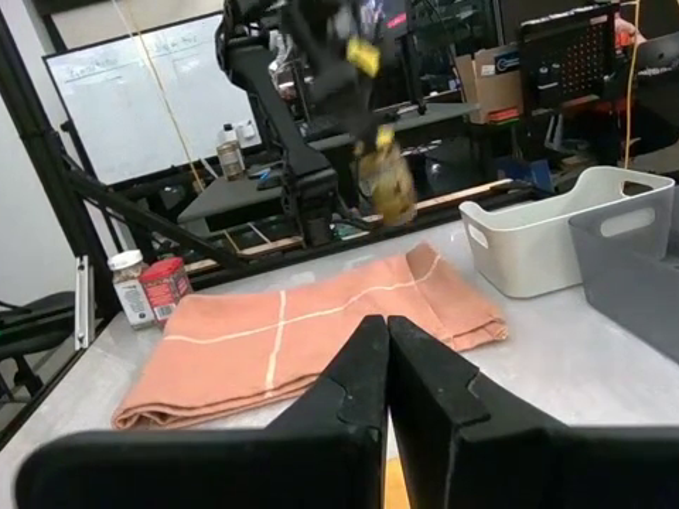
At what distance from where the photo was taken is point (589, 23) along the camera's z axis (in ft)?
6.82

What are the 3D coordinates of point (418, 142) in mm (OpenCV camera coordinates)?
(188, -268, 1090)

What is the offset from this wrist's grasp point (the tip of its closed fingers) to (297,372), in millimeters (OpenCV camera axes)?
(-52, 93, 325)

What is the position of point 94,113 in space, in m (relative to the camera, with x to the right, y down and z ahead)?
(-1.655, -0.949, 3.106)

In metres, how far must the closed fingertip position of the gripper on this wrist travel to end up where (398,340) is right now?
0.02

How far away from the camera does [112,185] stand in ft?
10.71

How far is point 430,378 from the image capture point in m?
0.07

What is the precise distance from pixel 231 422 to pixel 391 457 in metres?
0.17

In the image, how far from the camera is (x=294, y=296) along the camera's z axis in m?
0.61

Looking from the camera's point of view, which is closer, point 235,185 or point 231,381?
point 231,381

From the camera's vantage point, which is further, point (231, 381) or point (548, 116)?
point (548, 116)

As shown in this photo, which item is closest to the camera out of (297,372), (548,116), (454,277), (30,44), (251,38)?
(297,372)

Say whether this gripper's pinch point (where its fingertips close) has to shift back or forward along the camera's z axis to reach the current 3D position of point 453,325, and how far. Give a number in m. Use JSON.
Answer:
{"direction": "forward", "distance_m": 0.333}

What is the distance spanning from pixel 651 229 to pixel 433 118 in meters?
0.72

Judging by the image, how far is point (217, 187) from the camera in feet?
4.75

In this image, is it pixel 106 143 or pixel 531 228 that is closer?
pixel 531 228

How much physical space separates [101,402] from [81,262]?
30.8 cm

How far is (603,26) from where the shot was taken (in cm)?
209.0

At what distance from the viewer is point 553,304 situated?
0.45 meters

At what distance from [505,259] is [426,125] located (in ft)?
2.26

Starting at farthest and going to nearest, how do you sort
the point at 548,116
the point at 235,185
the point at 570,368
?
the point at 548,116, the point at 235,185, the point at 570,368

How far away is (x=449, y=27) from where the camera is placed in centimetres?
315.1

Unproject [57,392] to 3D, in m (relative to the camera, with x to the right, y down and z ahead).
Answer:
(-0.336, 0.164, 0.547)

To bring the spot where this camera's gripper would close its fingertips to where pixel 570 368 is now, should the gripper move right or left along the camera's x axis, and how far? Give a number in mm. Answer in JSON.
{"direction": "right", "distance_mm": 172}

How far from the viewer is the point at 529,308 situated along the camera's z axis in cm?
45.8

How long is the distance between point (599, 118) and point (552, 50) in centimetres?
95.1

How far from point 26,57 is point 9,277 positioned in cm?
151.0
